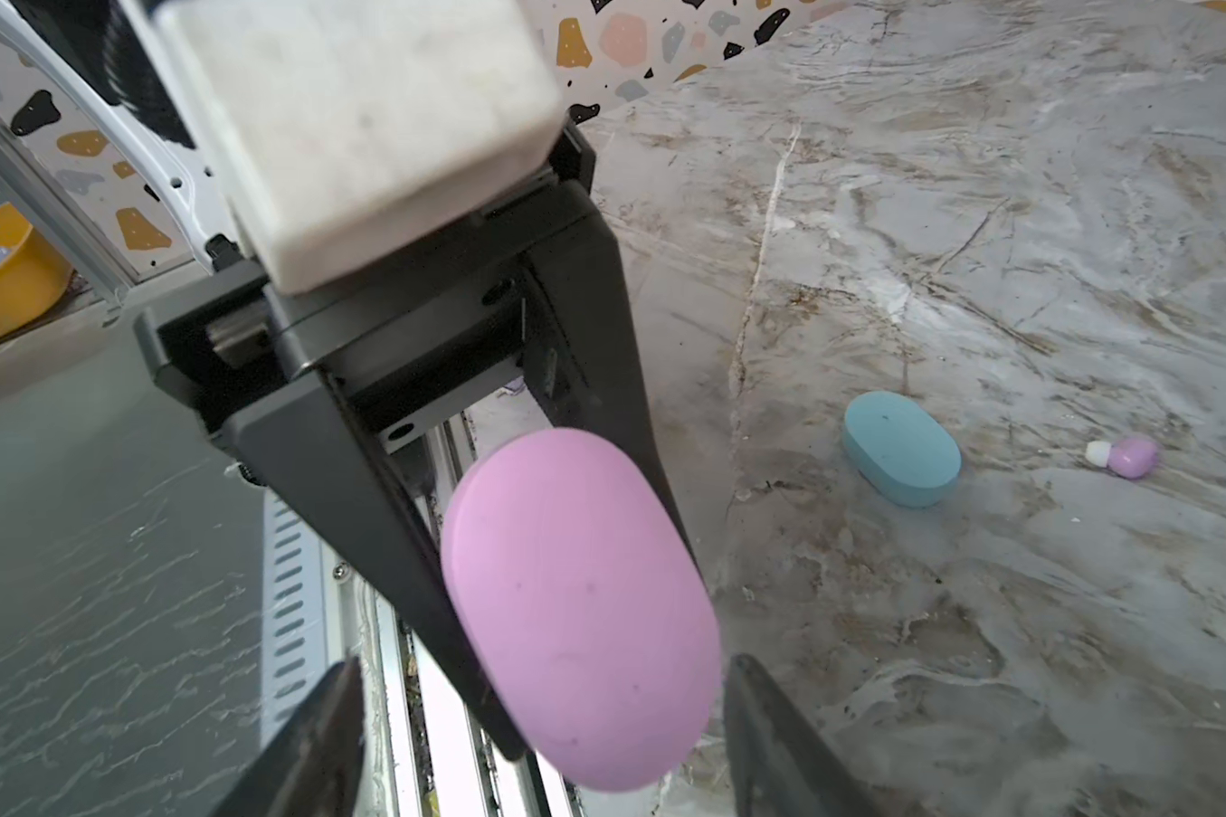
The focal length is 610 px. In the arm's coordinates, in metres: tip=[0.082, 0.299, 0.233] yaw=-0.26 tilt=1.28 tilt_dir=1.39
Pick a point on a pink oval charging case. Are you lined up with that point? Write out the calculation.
Pink oval charging case: pixel (575, 605)
Spot straight below the gripper: (543, 701)
Error right in the picture ~ 0.006 m
Error up in the picture ~ 0.012 m
Picture right, in the arm's axes = (cos(yaw), sin(yaw)) = (cos(-0.26), sin(-0.26)) = (0.966, -0.257)
Picture up, in the arm's axes = (-sin(yaw), cos(yaw)) = (0.257, 0.966)
Move = error right * picture right + error up * picture up = 0.006 * (0.966, -0.257) + 0.012 * (0.257, 0.966) = (0.009, 0.010) m
New position = tip + move = (0.082, 0.299) + (0.009, 0.010) = (0.091, 0.309) m
Length of the move = sqrt(0.009**2 + 0.010**2) = 0.013 m
Lined up (within 0.02 m)? 0.013 < 0.02, so yes
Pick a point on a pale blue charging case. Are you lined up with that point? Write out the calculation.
Pale blue charging case: pixel (901, 447)
Spot straight below the gripper: (543, 701)
Error right in the picture ~ 0.145 m
Error up in the picture ~ 0.155 m
Picture right, in the arm's axes = (cos(yaw), sin(yaw)) = (cos(-0.26), sin(-0.26)) = (0.966, -0.257)
Picture up, in the arm's axes = (-sin(yaw), cos(yaw)) = (0.257, 0.966)
Move = error right * picture right + error up * picture up = 0.145 * (0.966, -0.257) + 0.155 * (0.257, 0.966) = (0.180, 0.112) m
New position = tip + move = (0.082, 0.299) + (0.180, 0.112) = (0.262, 0.411) m
Length of the move = sqrt(0.180**2 + 0.112**2) = 0.212 m
Lined up (within 0.02 m)? 0.212 >= 0.02, so no
